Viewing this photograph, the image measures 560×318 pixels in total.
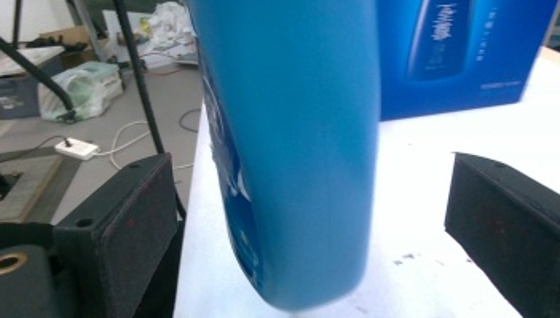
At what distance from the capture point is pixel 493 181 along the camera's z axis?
8.2 centimetres

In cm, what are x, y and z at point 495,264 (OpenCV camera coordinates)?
(5.2, 2.6, 8.4)

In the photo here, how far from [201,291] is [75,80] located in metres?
3.058

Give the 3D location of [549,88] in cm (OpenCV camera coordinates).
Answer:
(35.3, -9.2, 44.9)

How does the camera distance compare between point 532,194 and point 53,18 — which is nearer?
point 532,194

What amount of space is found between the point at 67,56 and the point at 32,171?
185.8cm

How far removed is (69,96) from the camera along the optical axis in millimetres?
2674

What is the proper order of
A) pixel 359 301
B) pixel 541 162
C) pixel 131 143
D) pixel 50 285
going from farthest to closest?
1. pixel 131 143
2. pixel 541 162
3. pixel 359 301
4. pixel 50 285

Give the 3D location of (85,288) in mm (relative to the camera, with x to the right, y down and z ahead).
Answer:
(-37, 24, 66)

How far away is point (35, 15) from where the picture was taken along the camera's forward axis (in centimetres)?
342.1

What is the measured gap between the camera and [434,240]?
0.269 m

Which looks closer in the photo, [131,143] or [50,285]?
[50,285]

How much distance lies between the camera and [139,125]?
234.4 centimetres

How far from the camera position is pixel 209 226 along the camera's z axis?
30.8 cm

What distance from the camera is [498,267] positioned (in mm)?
84

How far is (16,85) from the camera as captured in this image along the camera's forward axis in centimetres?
259.0

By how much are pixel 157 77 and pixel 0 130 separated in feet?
4.031

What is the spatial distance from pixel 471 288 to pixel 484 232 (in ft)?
0.590

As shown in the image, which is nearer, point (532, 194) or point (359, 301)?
point (532, 194)

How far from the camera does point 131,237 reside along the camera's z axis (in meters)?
0.075

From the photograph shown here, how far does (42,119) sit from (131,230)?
3.170 meters

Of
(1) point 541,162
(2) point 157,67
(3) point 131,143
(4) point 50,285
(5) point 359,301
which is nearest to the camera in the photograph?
(4) point 50,285

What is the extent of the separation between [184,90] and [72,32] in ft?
5.606
